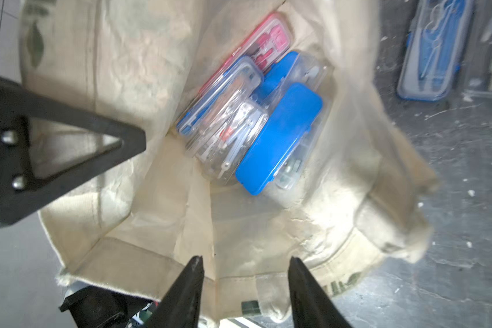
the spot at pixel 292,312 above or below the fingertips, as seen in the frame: below
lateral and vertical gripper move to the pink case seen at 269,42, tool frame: right 0.9 inches, up 3.9 inches
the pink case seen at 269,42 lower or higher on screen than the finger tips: higher
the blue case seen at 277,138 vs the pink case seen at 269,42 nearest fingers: the blue case
